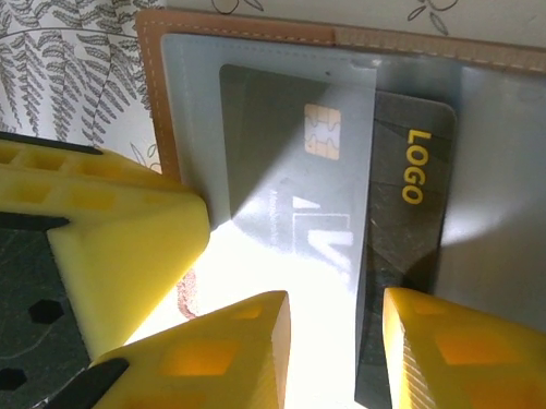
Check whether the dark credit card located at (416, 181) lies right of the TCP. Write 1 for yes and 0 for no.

1

